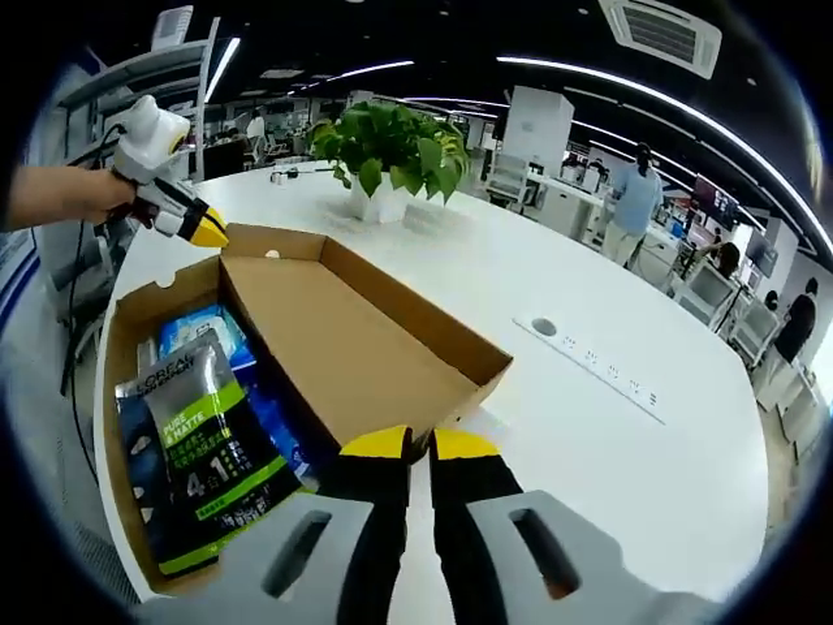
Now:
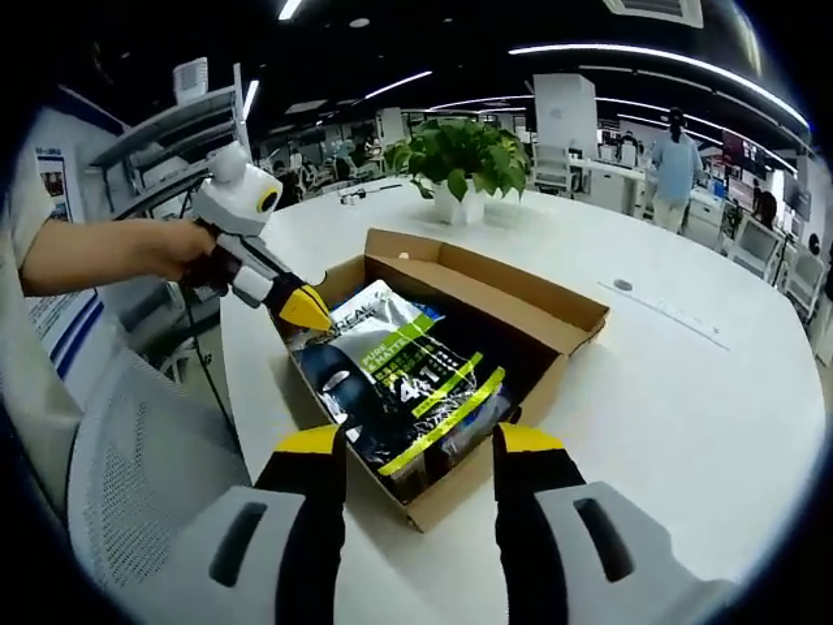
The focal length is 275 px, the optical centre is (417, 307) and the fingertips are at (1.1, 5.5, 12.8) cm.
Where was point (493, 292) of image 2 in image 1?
[370, 311]
